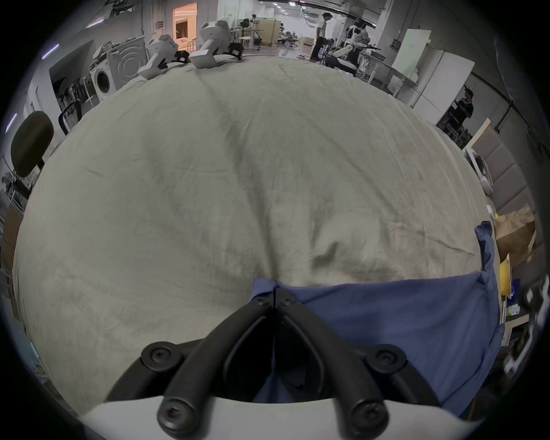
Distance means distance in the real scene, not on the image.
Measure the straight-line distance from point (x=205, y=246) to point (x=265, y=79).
33.7 centimetres.
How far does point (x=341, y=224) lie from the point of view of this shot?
11.8 centimetres.
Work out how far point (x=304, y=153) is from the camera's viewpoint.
14.7 centimetres.
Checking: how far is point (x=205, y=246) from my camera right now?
10.0 centimetres.
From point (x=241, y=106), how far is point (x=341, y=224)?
19.3 centimetres.
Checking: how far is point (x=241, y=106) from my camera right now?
18.0 centimetres.
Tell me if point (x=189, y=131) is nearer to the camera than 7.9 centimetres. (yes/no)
No.
